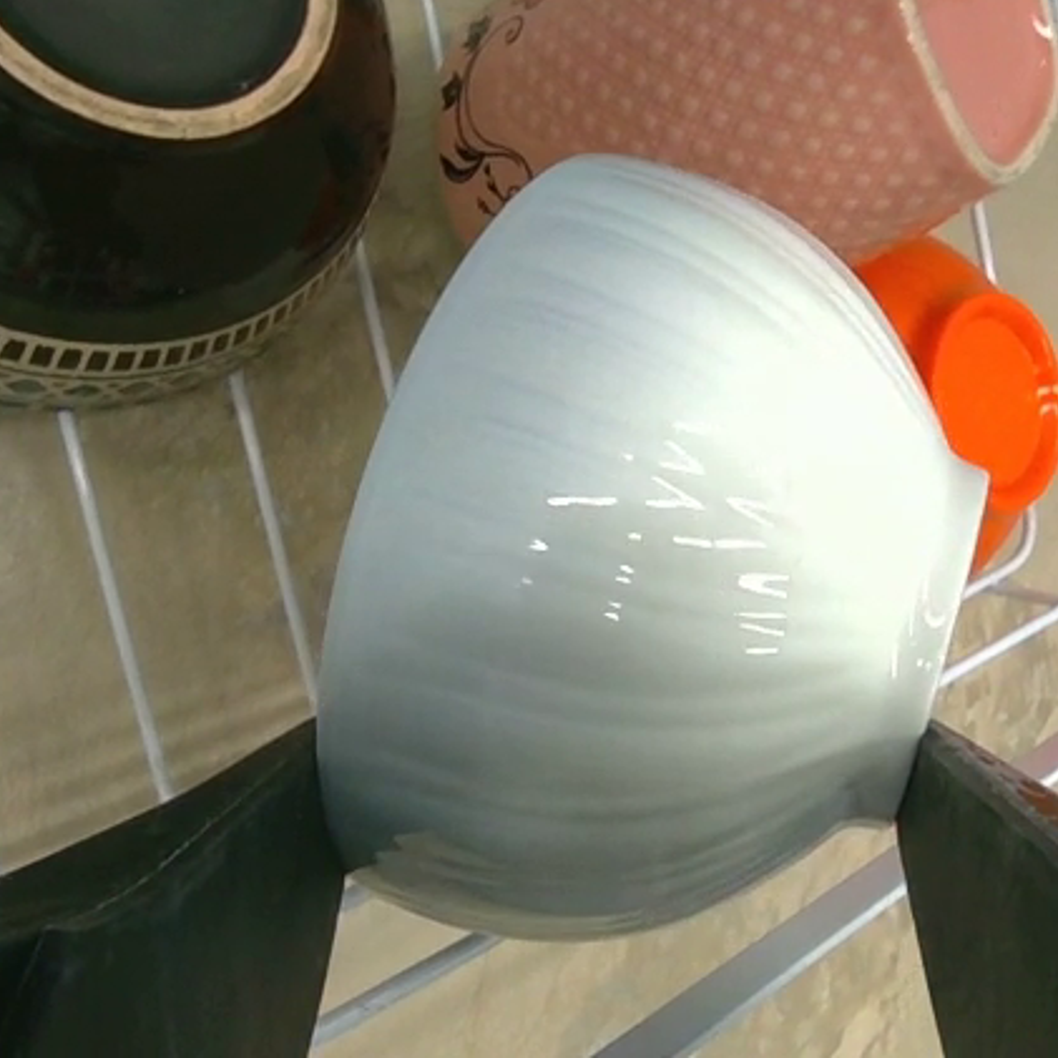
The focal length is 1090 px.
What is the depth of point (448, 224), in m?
0.262
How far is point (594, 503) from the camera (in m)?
0.115
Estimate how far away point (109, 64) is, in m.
0.139
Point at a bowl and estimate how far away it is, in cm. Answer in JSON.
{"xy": [667, 516], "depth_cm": 11.6}
